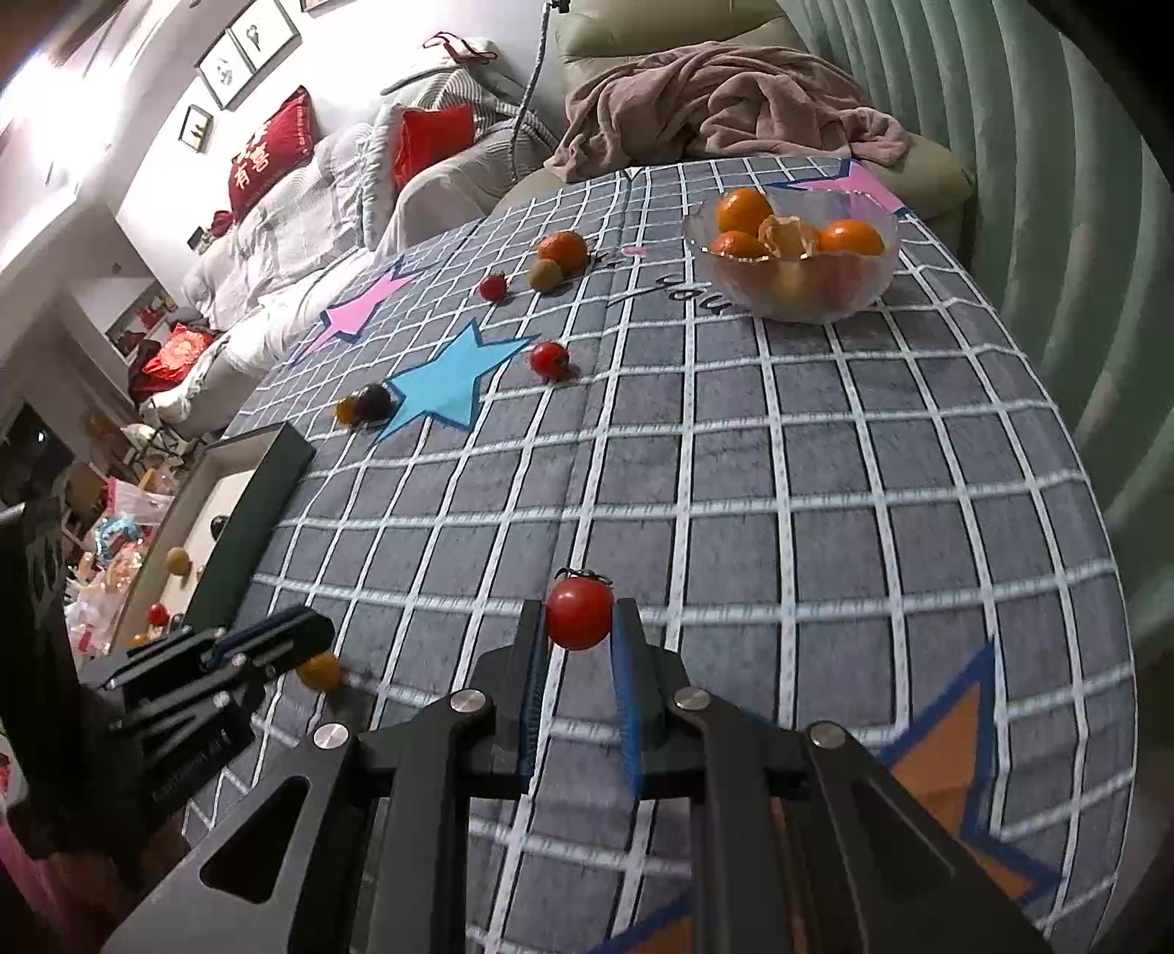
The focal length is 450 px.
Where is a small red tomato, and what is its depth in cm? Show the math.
Location: (577, 604)
Edges: (576, 650), (580, 571)
Size in pixels = √((580 - 576)² + (650 - 571)²) = 79 px
Real size ≈ 2.1 cm
Distance from the camera = focal length × real size / size in pixels = 450 × 2.1 / 79 = 12.0 cm
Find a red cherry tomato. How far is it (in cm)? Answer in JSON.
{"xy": [491, 286], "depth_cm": 33.1}
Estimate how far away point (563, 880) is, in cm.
10.6
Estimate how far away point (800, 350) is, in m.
0.20
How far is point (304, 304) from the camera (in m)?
1.15
